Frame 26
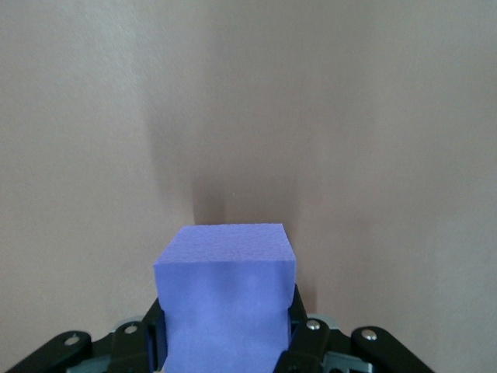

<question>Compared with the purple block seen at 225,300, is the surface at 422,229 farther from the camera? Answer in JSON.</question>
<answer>{"answer": true}</answer>
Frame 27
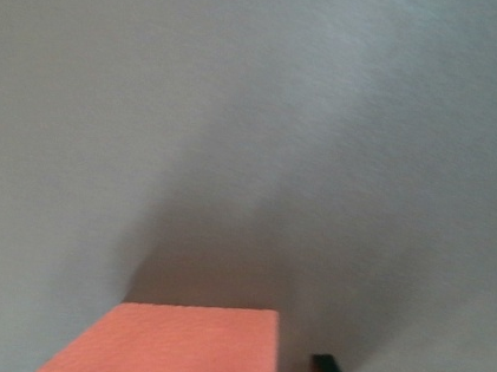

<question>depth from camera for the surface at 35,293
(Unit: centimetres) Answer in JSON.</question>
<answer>{"answer_cm": 17.7}</answer>
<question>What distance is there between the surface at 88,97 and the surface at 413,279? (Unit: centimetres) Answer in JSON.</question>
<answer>{"answer_cm": 13.4}</answer>
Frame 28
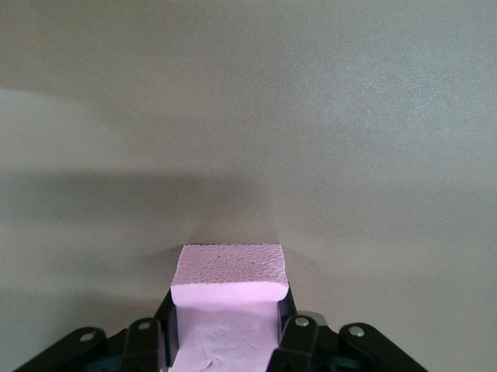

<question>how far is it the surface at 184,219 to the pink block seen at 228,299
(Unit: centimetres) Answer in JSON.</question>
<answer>{"answer_cm": 7.0}</answer>
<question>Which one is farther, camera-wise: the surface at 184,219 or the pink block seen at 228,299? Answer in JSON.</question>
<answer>{"answer": "surface at 184,219"}</answer>
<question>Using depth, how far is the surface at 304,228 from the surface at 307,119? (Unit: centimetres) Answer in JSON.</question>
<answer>{"answer_cm": 6.6}</answer>
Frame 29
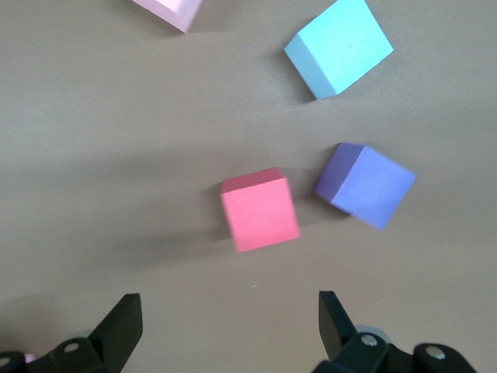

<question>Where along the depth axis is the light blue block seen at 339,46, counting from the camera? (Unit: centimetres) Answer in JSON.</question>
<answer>{"answer_cm": 24.6}</answer>
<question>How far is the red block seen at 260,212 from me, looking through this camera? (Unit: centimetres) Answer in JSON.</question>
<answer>{"answer_cm": 27.6}</answer>
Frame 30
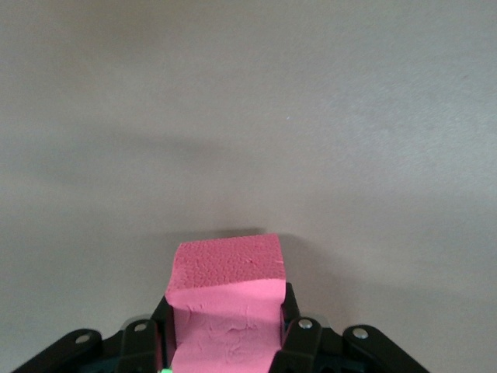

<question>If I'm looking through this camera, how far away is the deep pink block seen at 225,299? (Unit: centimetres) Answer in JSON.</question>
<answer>{"answer_cm": 12.8}</answer>
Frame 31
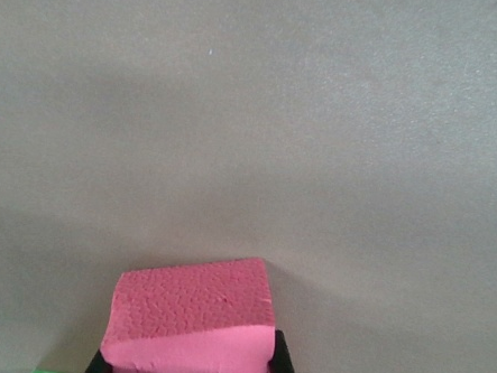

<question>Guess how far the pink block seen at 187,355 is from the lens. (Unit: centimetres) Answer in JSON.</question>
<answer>{"answer_cm": 13.0}</answer>
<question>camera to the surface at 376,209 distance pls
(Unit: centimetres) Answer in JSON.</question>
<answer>{"answer_cm": 18.3}</answer>
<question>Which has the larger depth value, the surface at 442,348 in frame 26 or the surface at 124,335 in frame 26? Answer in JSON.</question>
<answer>{"answer": "surface at 442,348 in frame 26"}</answer>
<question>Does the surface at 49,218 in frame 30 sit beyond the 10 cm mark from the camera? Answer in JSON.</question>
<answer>{"answer": true}</answer>
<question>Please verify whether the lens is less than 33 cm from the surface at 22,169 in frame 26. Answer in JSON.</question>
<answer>{"answer": true}</answer>
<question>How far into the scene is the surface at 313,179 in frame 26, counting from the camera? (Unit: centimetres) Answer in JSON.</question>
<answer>{"answer_cm": 20.6}</answer>
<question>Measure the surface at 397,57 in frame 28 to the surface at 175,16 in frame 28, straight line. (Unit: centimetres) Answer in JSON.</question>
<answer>{"answer_cm": 12.9}</answer>
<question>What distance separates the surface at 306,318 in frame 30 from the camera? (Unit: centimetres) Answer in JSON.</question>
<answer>{"answer_cm": 11.8}</answer>
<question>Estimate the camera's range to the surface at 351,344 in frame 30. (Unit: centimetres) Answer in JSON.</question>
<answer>{"answer_cm": 10.2}</answer>
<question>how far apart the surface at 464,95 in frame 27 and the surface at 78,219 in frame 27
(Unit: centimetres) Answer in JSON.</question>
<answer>{"answer_cm": 14.4}</answer>
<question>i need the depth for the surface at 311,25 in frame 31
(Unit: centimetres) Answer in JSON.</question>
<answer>{"answer_cm": 16.7}</answer>
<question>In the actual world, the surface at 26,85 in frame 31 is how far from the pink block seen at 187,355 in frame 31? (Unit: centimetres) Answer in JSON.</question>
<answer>{"answer_cm": 12.0}</answer>
